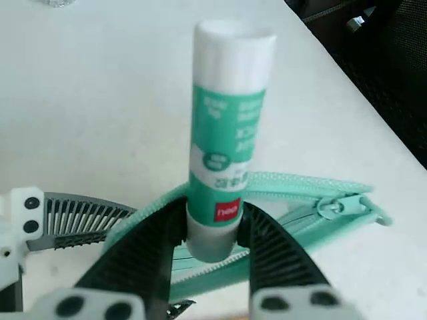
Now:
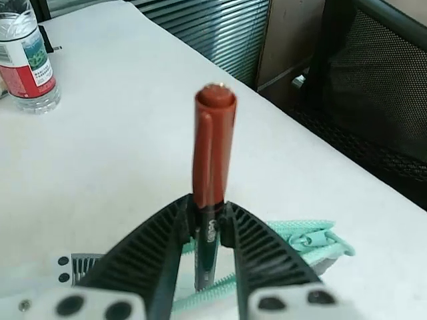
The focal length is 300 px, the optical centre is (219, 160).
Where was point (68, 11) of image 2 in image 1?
out of view
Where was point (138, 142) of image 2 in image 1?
[175, 28]
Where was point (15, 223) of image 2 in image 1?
[18, 100]
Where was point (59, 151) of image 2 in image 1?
[76, 18]
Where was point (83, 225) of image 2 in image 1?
[97, 120]
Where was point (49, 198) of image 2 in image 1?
[59, 77]
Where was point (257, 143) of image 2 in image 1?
[320, 64]
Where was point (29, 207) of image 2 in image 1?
[35, 83]
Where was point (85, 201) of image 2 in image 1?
[101, 91]
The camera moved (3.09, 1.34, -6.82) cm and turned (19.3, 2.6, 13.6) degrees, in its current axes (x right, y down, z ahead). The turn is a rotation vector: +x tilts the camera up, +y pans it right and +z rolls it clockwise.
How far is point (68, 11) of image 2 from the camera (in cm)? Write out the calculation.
Match in image 1: out of view, so can't triangulate
Estimated depth: about 60.1 cm
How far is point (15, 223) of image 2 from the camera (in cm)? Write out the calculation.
Match in image 1: (18, 100)
Lens distortion: small
Corrected for the turn = (18, 100) rotated by (-19.3, -2.6, -13.6) degrees = (-3, 254)
Shift in y = 254 - 223 = 31 px
Pixels from centre = 254 - 160 = 94 px
Depth = (focal length * move down - pixels from centre * move ahead) / shift = (300 * 1.34 - 94 * (-6.82)) / 31 = (402 - (-641.08)) / 31 = 1043.08 / 31 = 33.6 cm
